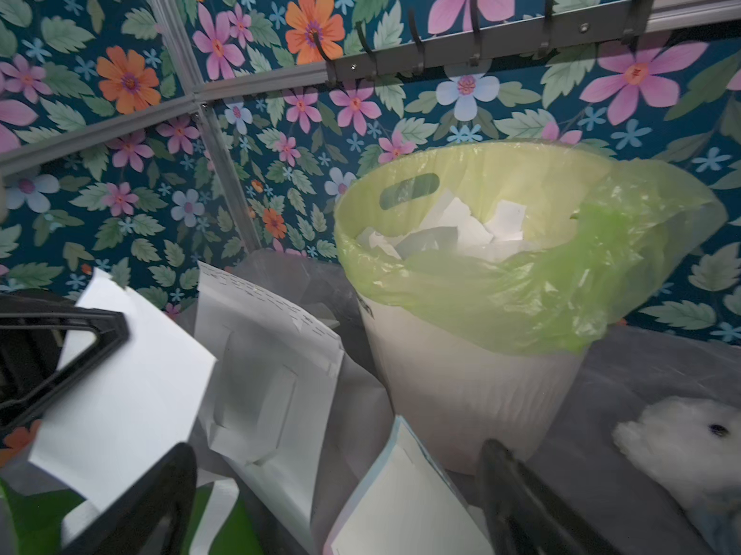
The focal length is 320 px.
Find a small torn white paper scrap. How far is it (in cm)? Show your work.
Pixel: (124, 415)
Edge pixels: (88, 501), (154, 306)
Apparent span = √((154 − 88)² + (501 − 306)²) = 206 px
Real span ≈ 11.6 cm
Depth = focal length × real span / apparent span = 320 × 11.6 / 206 = 18.0 cm
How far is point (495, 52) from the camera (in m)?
0.40
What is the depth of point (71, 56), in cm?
56.3
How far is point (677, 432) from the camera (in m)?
0.31
